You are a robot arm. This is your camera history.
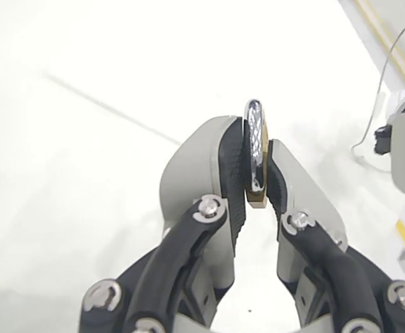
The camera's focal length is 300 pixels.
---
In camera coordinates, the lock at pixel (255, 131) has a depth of 115 mm.
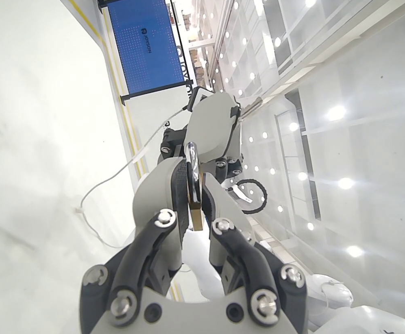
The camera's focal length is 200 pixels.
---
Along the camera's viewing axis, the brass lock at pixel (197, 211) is 116 mm out.
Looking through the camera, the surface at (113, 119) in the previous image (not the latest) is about 267 mm away.
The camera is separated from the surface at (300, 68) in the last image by 3658 mm.
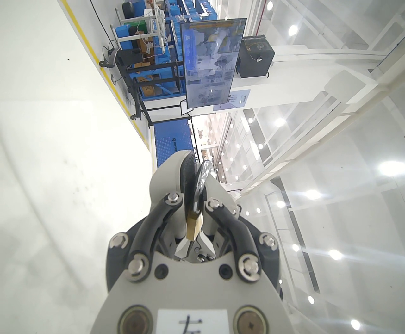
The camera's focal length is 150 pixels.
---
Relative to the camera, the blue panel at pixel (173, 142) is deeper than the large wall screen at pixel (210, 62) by 1462 mm.
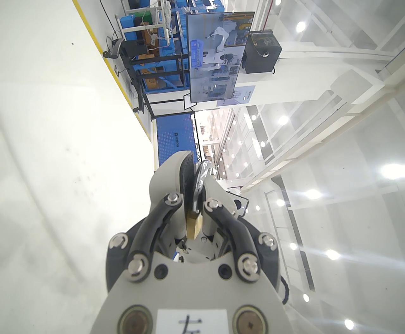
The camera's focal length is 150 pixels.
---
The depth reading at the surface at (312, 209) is 3882 mm.
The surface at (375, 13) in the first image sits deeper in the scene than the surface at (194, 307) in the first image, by 2489 mm.
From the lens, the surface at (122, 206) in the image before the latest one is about 407 mm away.
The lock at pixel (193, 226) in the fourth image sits 115 mm from the camera.
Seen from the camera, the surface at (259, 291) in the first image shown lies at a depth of 284 mm.
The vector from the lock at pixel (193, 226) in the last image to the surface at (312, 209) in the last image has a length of 4966 mm.
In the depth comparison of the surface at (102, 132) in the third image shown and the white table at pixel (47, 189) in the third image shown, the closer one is the white table at pixel (47, 189) in the third image shown.
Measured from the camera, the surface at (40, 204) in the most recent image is 175 mm away.
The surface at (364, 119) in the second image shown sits 3023 mm from the camera.
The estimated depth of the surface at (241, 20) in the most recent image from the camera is 1840 mm.
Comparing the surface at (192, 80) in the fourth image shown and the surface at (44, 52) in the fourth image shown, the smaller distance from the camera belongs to the surface at (44, 52) in the fourth image shown.
